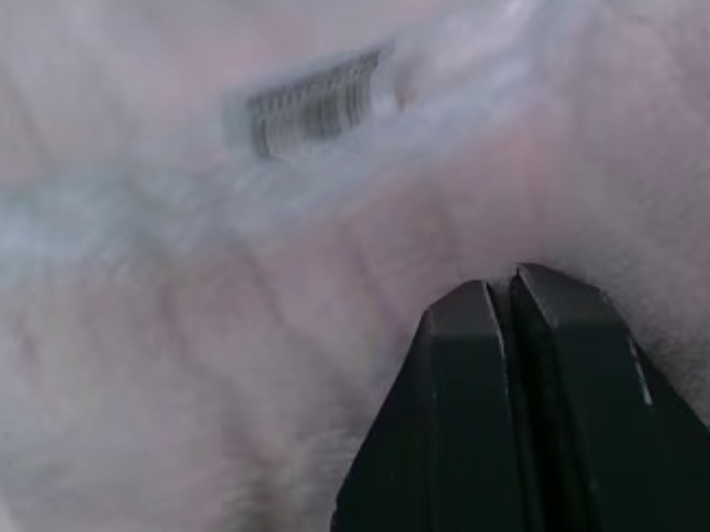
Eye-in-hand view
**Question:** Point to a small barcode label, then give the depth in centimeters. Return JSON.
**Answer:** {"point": [315, 96], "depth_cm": 11}

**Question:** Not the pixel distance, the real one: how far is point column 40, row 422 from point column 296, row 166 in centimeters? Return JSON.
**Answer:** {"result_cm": 4}

